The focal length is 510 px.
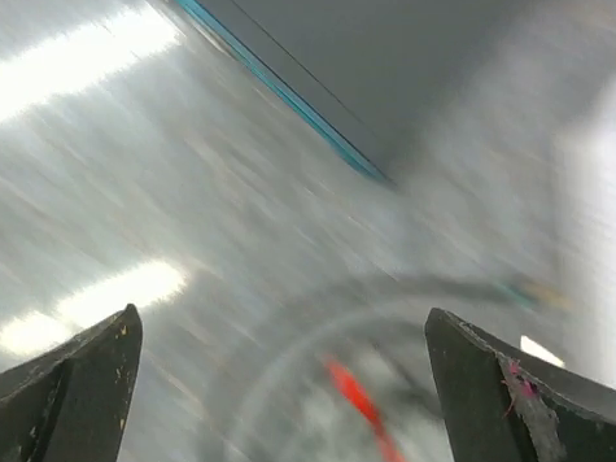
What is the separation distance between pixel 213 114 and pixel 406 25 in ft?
0.487

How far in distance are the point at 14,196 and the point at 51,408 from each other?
0.327 meters

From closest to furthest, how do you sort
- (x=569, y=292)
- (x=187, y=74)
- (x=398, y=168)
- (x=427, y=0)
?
(x=427, y=0)
(x=187, y=74)
(x=398, y=168)
(x=569, y=292)

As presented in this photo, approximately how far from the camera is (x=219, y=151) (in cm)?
38.1

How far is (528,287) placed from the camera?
42.6cm

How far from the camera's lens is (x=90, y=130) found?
0.367 metres

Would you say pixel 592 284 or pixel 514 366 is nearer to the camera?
pixel 514 366

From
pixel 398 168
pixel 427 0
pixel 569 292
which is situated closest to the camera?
pixel 427 0

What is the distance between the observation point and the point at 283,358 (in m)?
0.407

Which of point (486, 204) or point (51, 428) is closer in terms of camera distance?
point (51, 428)

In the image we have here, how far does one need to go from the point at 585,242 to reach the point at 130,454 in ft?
1.362

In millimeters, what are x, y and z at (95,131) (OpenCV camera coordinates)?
(-155, -72, 368)

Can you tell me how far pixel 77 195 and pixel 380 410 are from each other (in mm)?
289

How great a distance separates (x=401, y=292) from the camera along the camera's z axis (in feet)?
1.354

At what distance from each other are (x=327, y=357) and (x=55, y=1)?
1.089ft

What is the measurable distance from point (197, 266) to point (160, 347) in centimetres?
7.2

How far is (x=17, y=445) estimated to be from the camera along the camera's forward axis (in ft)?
0.260

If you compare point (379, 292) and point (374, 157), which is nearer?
point (374, 157)

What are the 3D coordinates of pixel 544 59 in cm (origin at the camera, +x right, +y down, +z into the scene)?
(18.3, -13.3, 40.3)

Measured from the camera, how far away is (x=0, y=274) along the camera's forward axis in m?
0.371

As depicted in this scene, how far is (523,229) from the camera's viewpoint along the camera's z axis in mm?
419

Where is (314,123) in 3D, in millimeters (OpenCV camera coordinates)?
(4, -72, 348)

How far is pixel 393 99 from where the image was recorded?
349 mm
